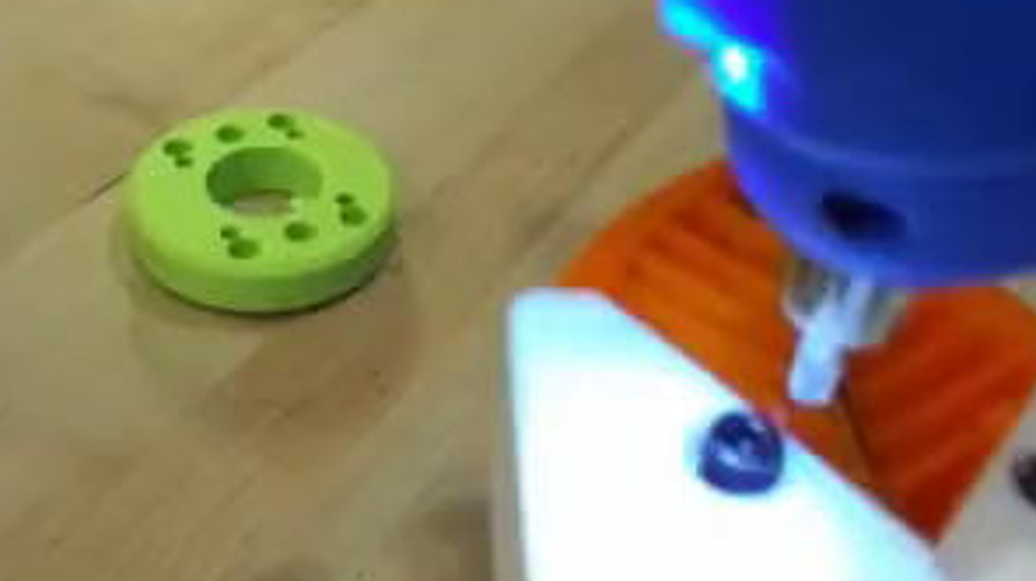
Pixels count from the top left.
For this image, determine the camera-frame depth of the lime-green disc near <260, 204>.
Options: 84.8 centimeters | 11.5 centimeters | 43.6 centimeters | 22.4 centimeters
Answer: 43.6 centimeters
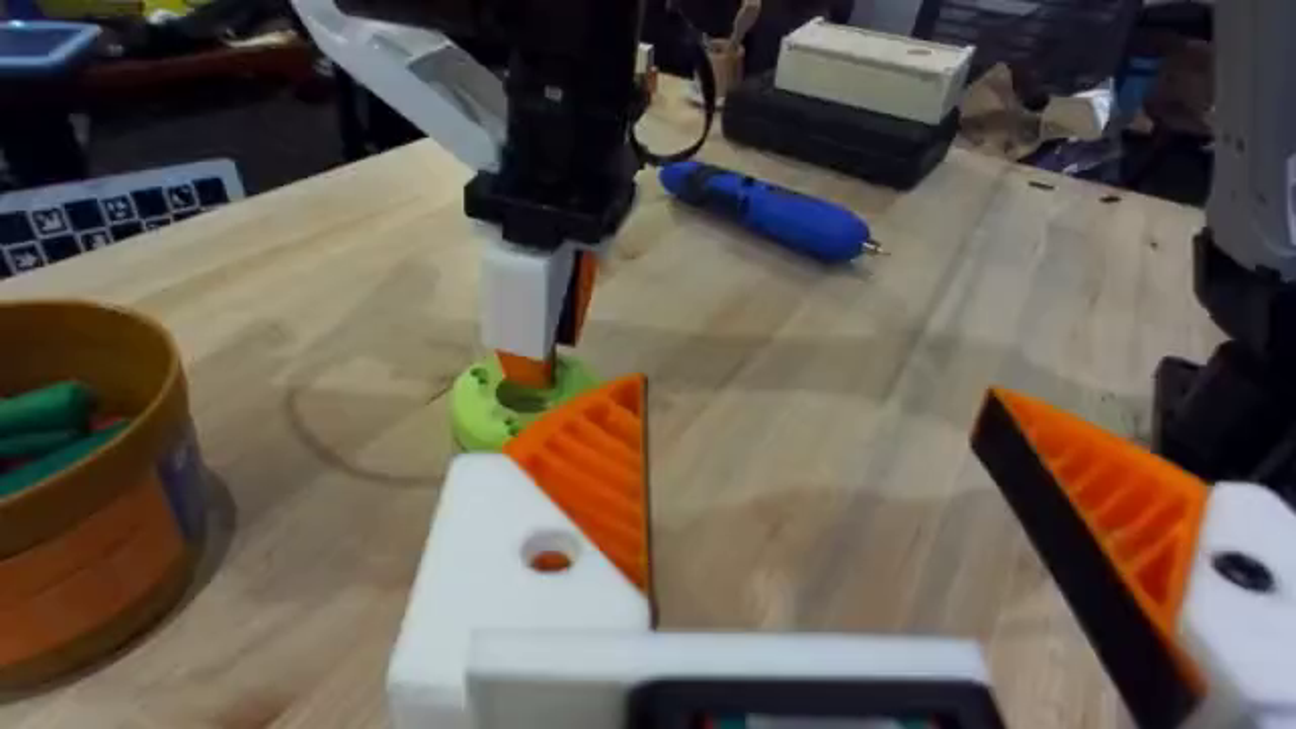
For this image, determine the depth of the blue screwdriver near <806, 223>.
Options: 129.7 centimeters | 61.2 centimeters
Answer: 61.2 centimeters
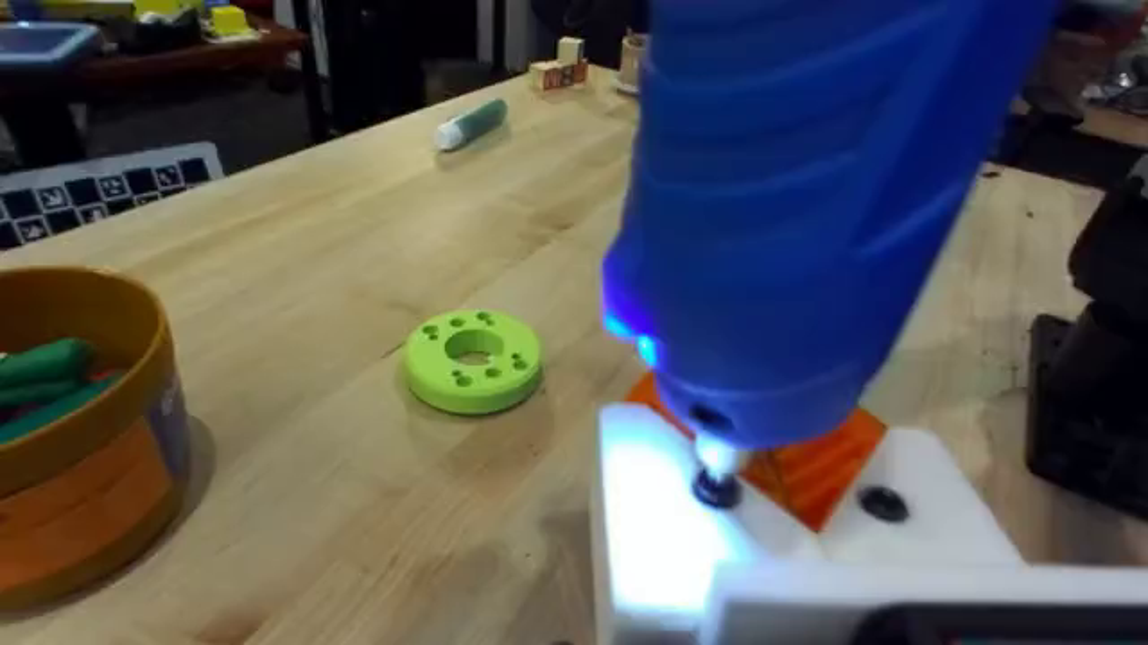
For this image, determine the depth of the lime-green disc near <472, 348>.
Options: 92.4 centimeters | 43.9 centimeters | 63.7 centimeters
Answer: 43.9 centimeters
